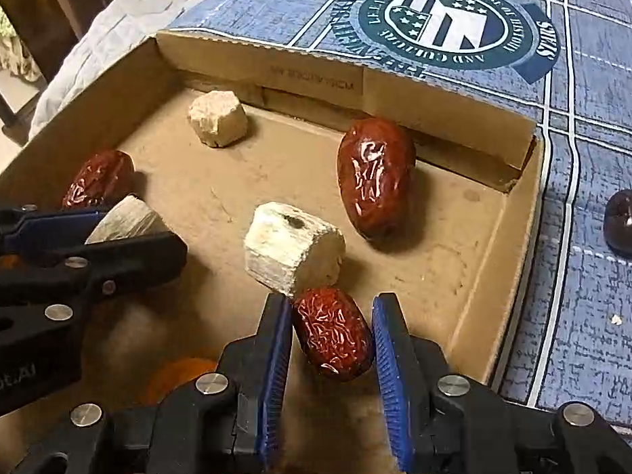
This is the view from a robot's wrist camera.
Can you tell me whether the red date at column 376, row 154 or the small date at column 331, row 328 is smaller in real life?
Answer:
the small date
If the robot picked up the small dark round fruit at column 628, row 212 and carried it over to the small date at column 331, row 328, would it move up or down in the image?
Answer:
down
From the red date at column 376, row 154 to the small dark round fruit at column 628, row 212: what is the 3D move in camera-relative left/right, up/down and forward/back?
Answer:
10.1 centimeters right, 2.1 centimeters down, 1.5 centimeters back
With the small dark round fruit at column 628, row 212 as reference, answer right or left: where is the small date at column 331, row 328 in the image?
Answer:
left
